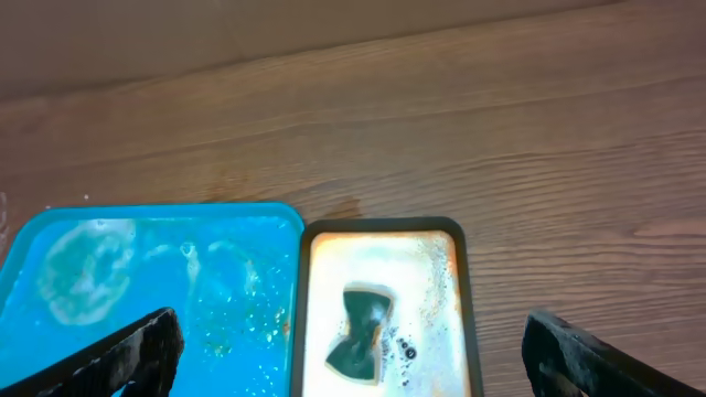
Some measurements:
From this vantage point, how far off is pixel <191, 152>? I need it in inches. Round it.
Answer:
21 inches
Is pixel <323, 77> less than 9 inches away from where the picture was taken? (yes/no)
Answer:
No
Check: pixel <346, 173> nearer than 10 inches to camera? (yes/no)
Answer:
No
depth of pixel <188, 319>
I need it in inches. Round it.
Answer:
17 inches
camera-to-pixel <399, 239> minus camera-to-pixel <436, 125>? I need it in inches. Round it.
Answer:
-3 inches
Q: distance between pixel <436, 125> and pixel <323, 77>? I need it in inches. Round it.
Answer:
8 inches
